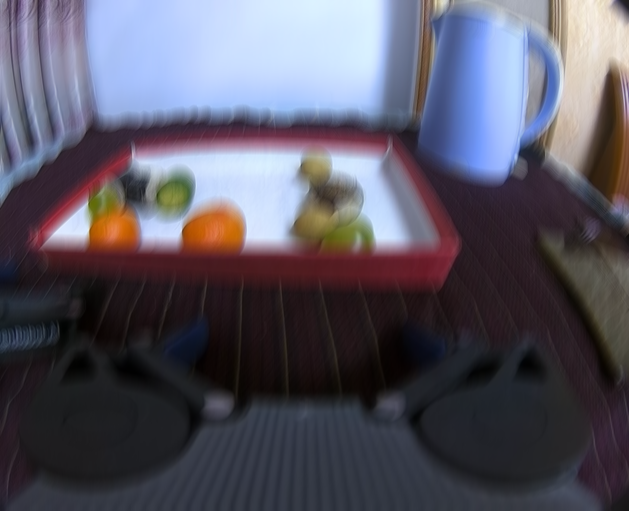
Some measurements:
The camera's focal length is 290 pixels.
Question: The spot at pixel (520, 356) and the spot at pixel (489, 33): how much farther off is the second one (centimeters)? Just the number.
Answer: 16.8

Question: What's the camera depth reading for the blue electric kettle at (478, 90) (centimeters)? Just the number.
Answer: 28.3

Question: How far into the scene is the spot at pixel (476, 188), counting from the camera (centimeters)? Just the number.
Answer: 30.1

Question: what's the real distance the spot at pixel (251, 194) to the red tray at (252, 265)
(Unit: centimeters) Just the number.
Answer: 11.8

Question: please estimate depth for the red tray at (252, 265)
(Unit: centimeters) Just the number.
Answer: 16.9

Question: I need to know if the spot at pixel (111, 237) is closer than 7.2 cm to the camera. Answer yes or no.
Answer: no

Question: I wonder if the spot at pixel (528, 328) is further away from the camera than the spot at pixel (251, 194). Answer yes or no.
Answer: no

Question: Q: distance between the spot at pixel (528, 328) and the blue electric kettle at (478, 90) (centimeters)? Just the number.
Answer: 29.7

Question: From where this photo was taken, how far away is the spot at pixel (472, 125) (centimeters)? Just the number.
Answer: 30.8

